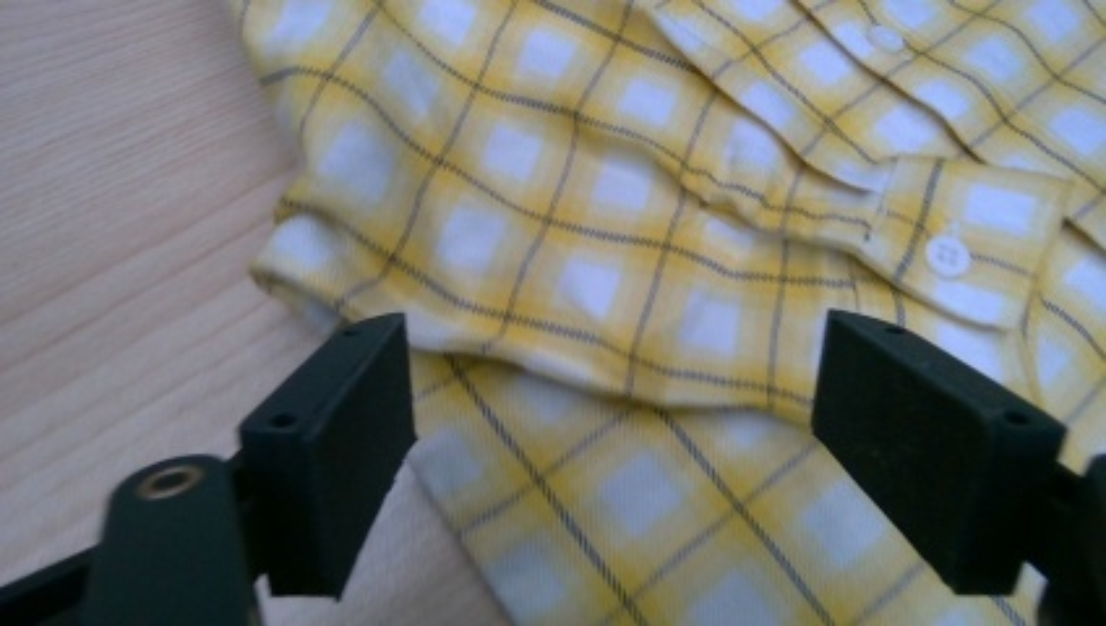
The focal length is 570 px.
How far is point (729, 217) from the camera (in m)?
0.142
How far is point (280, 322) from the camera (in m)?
0.133
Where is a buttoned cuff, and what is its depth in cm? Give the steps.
Position in the image: (958, 241)
Opposite edges: (884, 195), (1040, 261)
Apparent size = sqrt((1040 - 884)^2 + (261 - 195)^2) = 169 px
Physical size: about 3.9 cm
Distance from the camera = focal length * physical size / apparent size = 570 * 3.9 / 169 = 13.2 cm
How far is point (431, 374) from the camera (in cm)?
12.7
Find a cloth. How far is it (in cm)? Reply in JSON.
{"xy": [616, 181], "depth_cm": 14.5}
